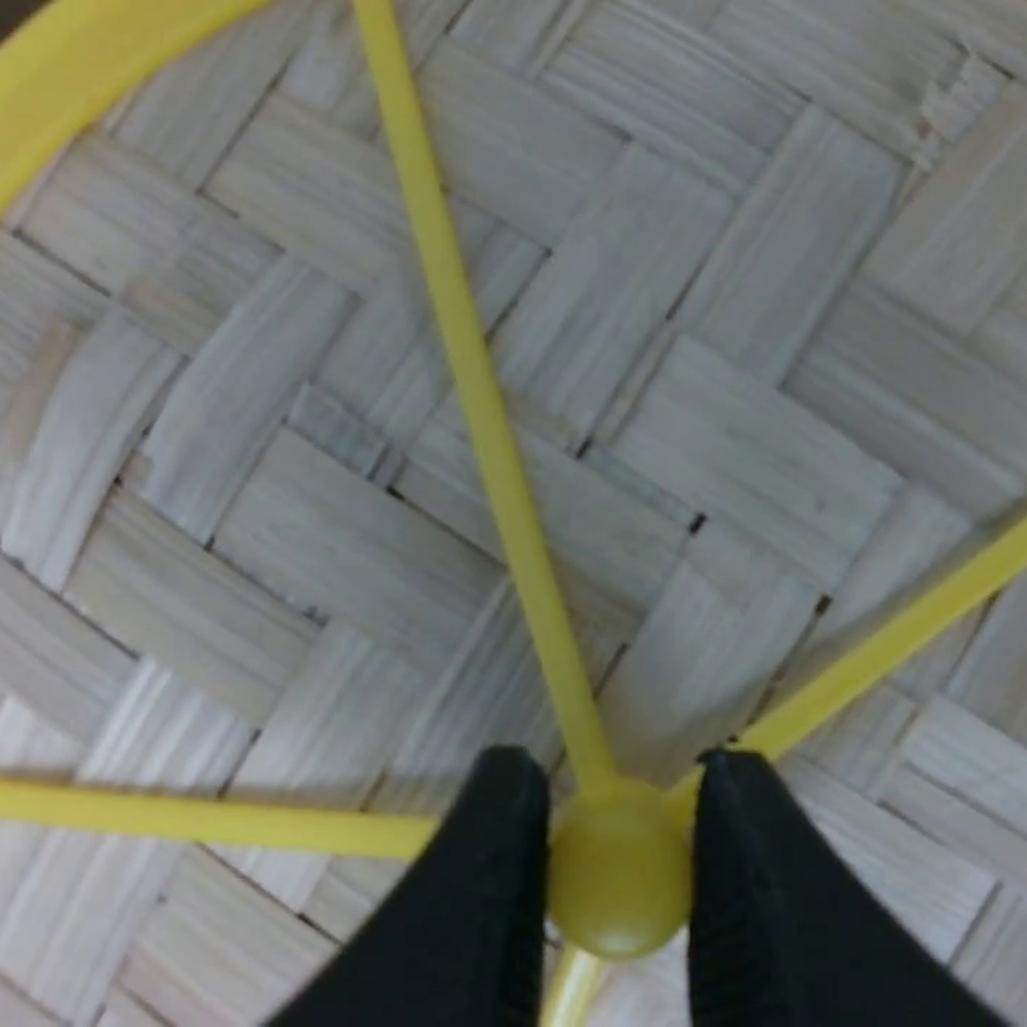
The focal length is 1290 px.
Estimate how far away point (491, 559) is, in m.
0.147
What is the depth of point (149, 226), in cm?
14.5
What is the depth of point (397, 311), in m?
0.146
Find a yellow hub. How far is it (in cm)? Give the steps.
Position in the image: (622, 843)
Edges: (619, 783), (619, 959)
Span in the image = 959 - 783 = 176 px
True span ≈ 1.6 cm
Distance from the camera = focal length * true span / span in the image = 1290 * 1.6 / 176 = 11.7 cm
